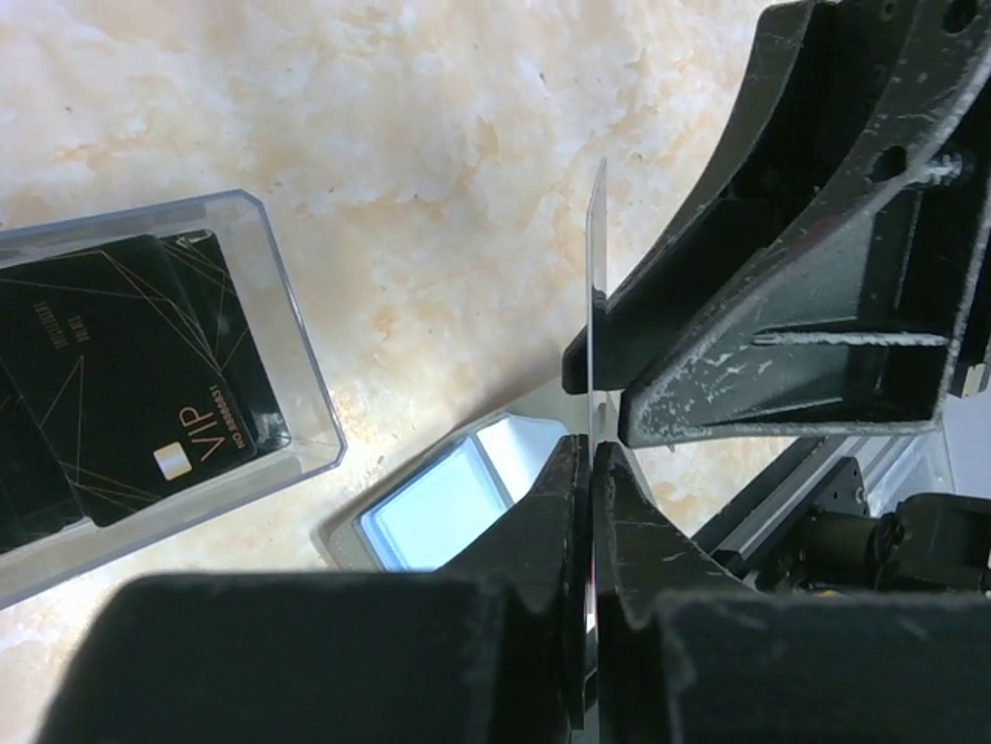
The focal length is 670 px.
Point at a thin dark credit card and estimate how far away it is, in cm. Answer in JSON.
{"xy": [82, 313], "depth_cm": 21.3}
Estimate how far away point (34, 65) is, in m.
0.223
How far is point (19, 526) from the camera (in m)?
0.212
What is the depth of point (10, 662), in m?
0.216
